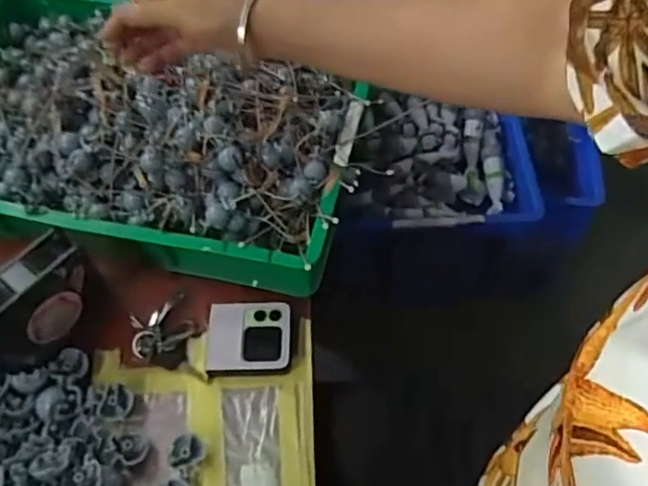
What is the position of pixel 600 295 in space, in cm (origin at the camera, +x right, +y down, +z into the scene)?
(59.1, 11.2, 130.1)

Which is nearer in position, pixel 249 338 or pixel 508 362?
pixel 249 338

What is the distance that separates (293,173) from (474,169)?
0.526 metres

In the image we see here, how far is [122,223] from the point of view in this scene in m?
0.681

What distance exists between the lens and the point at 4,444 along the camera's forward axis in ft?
1.950

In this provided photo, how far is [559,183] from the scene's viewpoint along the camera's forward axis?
3.672 ft

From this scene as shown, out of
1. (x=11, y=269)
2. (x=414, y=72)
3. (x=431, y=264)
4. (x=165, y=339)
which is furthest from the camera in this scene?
(x=431, y=264)

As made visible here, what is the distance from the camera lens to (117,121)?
0.736 metres

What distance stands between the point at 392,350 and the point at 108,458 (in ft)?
2.634

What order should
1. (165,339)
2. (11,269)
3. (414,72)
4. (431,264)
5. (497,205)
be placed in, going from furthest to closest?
(431,264) → (497,205) → (165,339) → (11,269) → (414,72)

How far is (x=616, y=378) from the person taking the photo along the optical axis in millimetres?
224

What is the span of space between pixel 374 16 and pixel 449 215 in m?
0.634

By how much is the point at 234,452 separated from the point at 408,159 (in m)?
0.665

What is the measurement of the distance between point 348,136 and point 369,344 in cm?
67.1

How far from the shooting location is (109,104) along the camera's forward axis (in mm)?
739

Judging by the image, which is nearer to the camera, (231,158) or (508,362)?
(231,158)

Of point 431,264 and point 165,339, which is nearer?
point 165,339

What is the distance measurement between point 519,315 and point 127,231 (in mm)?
934

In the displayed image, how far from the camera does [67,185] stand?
710mm

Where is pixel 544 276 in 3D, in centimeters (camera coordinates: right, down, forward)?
(47.4, 7.2, 130.8)

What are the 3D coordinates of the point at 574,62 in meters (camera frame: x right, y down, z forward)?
(0.142, -0.102, 0.346)

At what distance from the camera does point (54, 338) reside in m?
0.648

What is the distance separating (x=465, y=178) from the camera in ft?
3.628
